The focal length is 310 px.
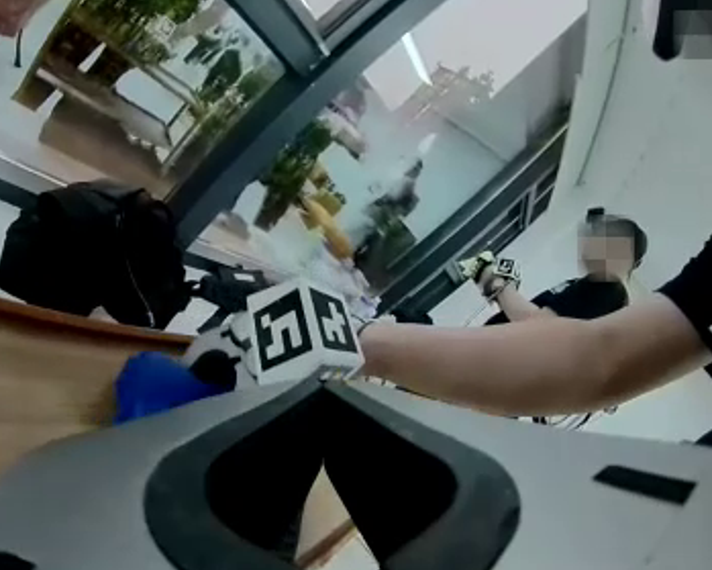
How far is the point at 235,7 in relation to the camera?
393 mm

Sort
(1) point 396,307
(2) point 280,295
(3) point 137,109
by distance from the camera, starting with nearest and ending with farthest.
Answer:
(2) point 280,295
(3) point 137,109
(1) point 396,307

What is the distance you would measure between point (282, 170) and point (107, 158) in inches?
20.72

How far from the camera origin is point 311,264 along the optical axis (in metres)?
1.474

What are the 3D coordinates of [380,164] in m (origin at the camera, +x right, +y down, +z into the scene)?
(0.108, -0.488, 1.200)

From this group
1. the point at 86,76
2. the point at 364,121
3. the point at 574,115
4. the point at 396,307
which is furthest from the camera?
the point at 396,307

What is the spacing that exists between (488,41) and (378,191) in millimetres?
760

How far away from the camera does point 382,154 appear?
1.145 m

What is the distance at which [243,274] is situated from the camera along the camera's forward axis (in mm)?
937

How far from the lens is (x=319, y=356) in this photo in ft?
0.693

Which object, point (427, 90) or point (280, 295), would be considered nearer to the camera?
point (280, 295)

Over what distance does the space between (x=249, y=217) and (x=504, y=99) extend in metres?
1.319

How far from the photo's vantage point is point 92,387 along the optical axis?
0.215 meters

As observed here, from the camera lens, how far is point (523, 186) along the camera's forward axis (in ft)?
6.444

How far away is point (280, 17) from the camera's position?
0.439 metres

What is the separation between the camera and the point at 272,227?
3.722ft

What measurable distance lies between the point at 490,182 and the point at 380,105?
52.54 inches

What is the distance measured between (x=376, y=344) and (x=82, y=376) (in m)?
0.275

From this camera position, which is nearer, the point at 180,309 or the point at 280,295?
the point at 280,295

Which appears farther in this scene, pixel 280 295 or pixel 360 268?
pixel 360 268

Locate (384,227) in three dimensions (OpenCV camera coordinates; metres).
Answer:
(0.159, -0.308, 1.664)

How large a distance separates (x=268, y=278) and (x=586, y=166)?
2.827m

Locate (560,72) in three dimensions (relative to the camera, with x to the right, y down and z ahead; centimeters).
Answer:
(119.6, -112.5, 134.8)
